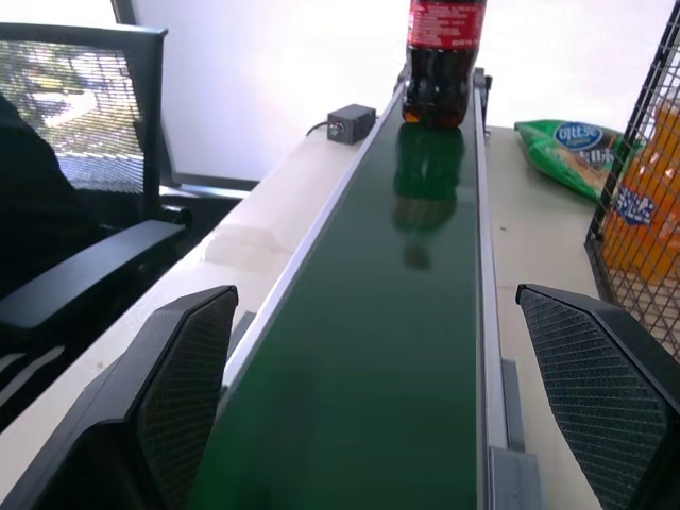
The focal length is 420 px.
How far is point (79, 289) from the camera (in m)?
0.437
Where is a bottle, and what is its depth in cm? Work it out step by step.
Location: (441, 64)
Edges: (409, 59), (473, 64)
Apparent size = √((473 − 409)² + (64 − 59)²) = 64 px
Real size ≈ 5.3 cm
Depth = focal length × real size / apparent size = 420 × 5.3 / 64 = 34.8 cm
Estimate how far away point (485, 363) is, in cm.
14.6
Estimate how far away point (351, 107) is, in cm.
56.5
